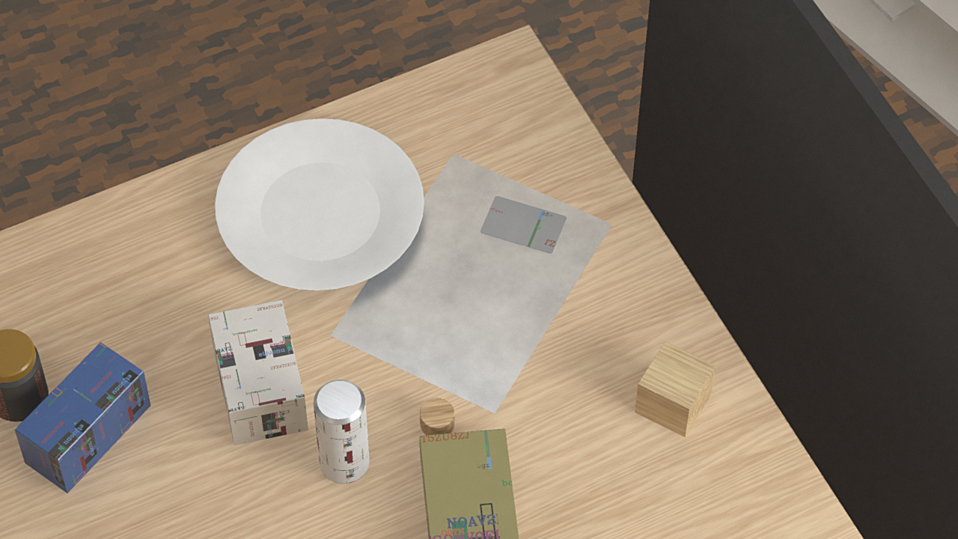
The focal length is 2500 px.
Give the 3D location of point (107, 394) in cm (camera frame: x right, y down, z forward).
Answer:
(-38.9, 13.0, 262.0)

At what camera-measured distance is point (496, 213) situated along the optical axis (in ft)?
9.302

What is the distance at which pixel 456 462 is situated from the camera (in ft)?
8.592

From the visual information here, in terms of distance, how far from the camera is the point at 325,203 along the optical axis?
9.313ft

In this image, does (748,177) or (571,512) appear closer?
(571,512)

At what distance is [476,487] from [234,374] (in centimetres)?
28.2

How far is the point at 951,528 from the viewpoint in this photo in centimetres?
284.5

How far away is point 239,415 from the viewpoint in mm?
2620

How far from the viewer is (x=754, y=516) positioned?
8.620 feet

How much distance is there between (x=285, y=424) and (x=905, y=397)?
706 mm

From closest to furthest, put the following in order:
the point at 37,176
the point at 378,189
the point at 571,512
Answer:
the point at 571,512 < the point at 378,189 < the point at 37,176

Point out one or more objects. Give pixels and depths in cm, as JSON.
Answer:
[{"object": "box", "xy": [83, 417], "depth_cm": 260.5}]

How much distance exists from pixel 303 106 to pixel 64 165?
35.7 cm

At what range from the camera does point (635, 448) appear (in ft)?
8.765

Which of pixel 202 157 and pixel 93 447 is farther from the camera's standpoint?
pixel 202 157

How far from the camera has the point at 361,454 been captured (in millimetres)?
2607

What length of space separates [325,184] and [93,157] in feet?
2.825

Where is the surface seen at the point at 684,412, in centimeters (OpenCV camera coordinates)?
(21.6, 15.0, 263.8)
